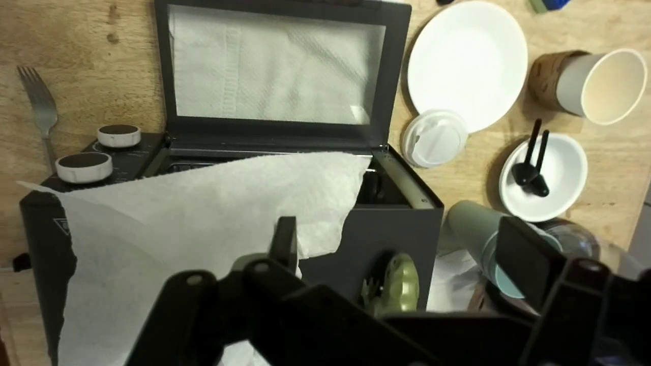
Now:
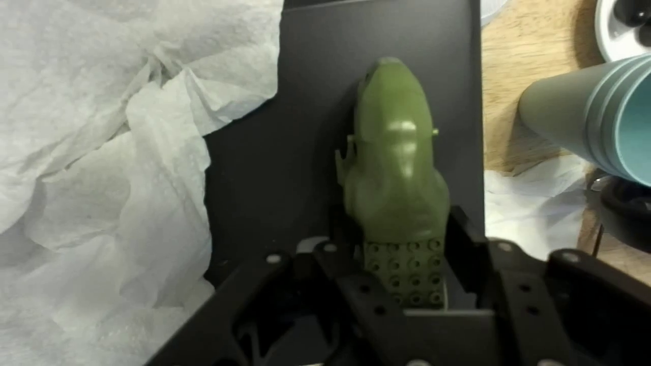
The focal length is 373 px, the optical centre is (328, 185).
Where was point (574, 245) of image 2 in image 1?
[467, 304]
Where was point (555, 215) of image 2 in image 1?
[458, 284]
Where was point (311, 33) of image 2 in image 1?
[361, 220]
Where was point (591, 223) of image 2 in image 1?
[479, 292]
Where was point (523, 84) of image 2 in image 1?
[453, 201]
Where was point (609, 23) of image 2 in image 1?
[508, 176]
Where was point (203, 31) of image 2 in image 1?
[311, 218]
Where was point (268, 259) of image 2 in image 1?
on the gripper
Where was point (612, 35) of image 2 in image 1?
[508, 185]
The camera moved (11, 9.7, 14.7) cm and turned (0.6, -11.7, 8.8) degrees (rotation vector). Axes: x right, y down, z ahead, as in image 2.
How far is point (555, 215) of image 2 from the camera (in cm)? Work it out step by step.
In image 1: (458, 284)
Lens distortion: small
Without the rotation = (458, 284) rotated by (-0.6, 11.7, -8.8) degrees = (568, 269)
Shift in y = 269 - 215 = 54 px
Pixels from centre = 269 - 185 = 84 px
Depth = (focal length * move down - pixels from centre * move ahead) / shift = (373 * 9.7 - 84 * 14.7) / 54 = (3618.1 - 1234.8) / 54 = 2383.3 / 54 = 44.1 cm
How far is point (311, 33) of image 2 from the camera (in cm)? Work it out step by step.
In image 1: (361, 220)
Lens distortion: small
Without the rotation = (361, 220) rotated by (-0.6, 11.7, -8.8) degrees = (446, 214)
Shift in y = 214 - 33 = 181 px
Pixels from centre = 214 - 185 = 29 px
Depth = (focal length * move down - pixels from centre * move ahead) / shift = (373 * 9.7 - 29 * 14.7) / 181 = (3618.1 - 426.3) / 181 = 3191.8 / 181 = 17.6 cm
